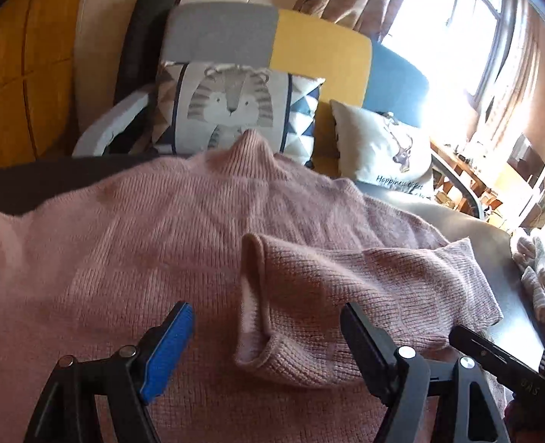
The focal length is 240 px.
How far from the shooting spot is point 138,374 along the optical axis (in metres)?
0.060

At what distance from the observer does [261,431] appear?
3.85 inches

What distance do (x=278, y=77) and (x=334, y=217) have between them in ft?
1.881

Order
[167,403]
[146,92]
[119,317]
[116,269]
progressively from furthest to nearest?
[146,92]
[116,269]
[119,317]
[167,403]

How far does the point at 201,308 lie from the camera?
15.4cm

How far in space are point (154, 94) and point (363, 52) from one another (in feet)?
2.467

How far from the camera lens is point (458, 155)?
1.030 metres

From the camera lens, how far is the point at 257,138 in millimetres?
306

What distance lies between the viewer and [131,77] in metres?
0.597

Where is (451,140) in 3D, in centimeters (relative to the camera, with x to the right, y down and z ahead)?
(110.8, -52.7, 108.0)

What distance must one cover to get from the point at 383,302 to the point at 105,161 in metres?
0.388

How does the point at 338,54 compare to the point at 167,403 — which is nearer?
the point at 167,403

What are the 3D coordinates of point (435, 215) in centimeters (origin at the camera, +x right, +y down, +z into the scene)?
(34.4, -2.1, 41.0)

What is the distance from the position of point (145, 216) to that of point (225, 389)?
0.547 ft

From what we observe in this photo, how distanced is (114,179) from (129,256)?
0.113 m

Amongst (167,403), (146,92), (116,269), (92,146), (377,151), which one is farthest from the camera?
(377,151)

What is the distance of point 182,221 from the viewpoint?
20.7 centimetres

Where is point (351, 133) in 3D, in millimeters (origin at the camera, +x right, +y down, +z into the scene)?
(264, -299, 722)

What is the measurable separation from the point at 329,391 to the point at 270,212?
0.173m

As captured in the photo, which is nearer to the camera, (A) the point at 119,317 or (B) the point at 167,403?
(B) the point at 167,403

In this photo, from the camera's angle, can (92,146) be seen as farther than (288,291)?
Yes

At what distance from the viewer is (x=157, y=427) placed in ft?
0.278

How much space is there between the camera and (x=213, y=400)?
0.356 ft
